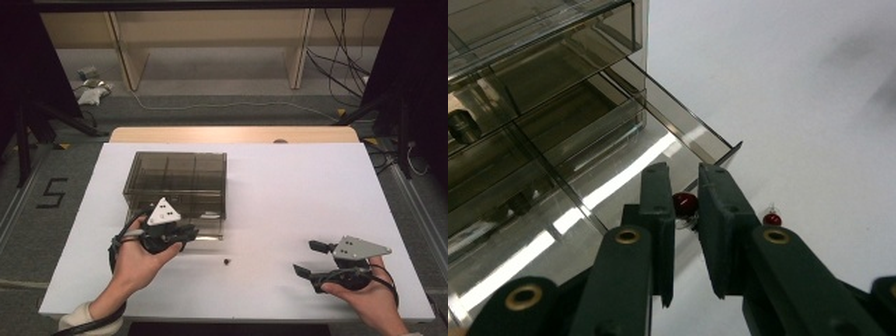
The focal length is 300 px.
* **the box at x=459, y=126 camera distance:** 113 mm
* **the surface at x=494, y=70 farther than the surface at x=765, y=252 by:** 52 mm
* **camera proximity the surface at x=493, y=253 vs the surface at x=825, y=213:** The surface at x=493, y=253
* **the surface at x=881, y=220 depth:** 209 mm
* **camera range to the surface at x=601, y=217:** 192 mm
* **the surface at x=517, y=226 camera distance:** 183 mm
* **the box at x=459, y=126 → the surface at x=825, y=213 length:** 213 mm
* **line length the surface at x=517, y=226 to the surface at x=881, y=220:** 237 mm
